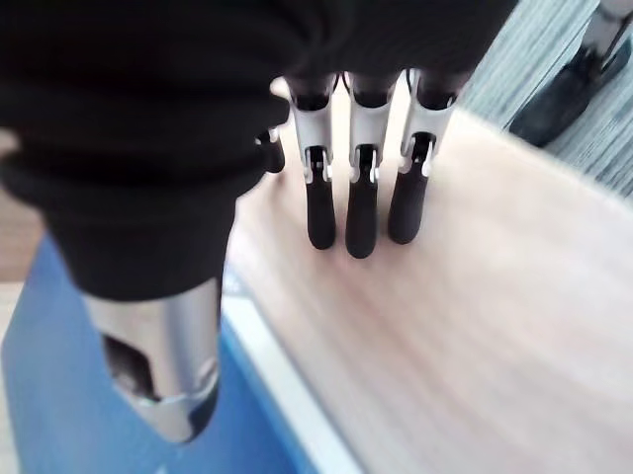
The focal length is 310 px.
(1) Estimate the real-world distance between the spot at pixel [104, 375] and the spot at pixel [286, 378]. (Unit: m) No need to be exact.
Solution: Approx. 0.09 metres.
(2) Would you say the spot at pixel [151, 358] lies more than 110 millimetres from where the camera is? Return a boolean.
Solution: False
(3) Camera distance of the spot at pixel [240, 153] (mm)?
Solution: Approx. 58 millimetres.
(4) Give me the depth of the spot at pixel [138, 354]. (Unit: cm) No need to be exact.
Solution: Approx. 7 centimetres.
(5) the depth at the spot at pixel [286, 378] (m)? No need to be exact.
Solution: Approx. 0.12 metres.
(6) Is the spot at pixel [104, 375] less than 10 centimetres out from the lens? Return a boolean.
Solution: False
